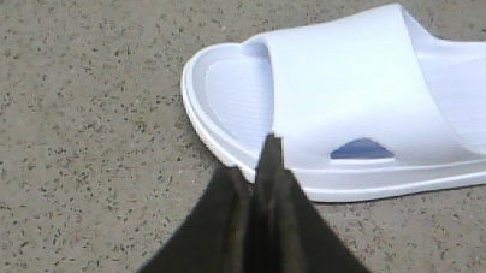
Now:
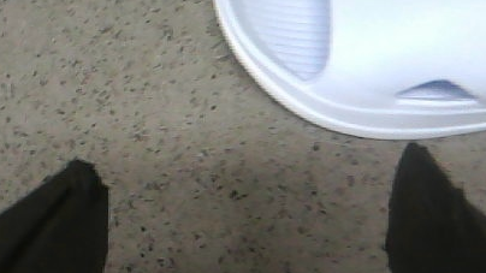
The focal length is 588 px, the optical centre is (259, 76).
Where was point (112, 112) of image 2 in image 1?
[89, 189]
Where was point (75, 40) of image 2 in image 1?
[62, 134]
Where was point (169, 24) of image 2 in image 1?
[143, 121]
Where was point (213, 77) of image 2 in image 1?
[178, 159]
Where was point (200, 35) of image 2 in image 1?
[169, 128]
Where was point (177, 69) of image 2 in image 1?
[148, 154]
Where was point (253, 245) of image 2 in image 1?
out of view
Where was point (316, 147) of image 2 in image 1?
hidden
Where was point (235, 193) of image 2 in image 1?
hidden
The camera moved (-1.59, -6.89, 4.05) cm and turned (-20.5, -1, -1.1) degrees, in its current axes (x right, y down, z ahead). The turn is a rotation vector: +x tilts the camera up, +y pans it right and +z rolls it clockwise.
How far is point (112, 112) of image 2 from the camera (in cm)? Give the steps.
Match in image 1: (89, 189)
Lens distortion: small
Corrected for the turn = (89, 189) rotated by (20.5, 1, 1.1) degrees = (101, -27)
Disparity in y = -27 - 112 = -139 px
Pixels from centre = -27 - 76 = -103 px
Depth = (focal length * move down - pixels from centre * move ahead) / disparity = (588 * (-6.89) - (-103) * 4.05) / (-139) = (-4051.32 - (-417.15)) / (-139) = -3634.17 / (-139) = 26.1 cm
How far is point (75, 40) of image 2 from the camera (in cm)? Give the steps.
Match in image 1: (62, 134)
Lens distortion: small
Corrected for the turn = (62, 134) rotated by (20.5, 1, 1.1) degrees = (69, -84)
Disparity in y = -84 - 40 = -124 px
Pixels from centre = -84 - 76 = -160 px
Depth = (focal length * move down - pixels from centre * move ahead) / disparity = (588 * (-6.89) - (-160) * 4.05) / (-124) = (-4051.32 - (-648)) / (-124) = -3403.32 / (-124) = 27.4 cm
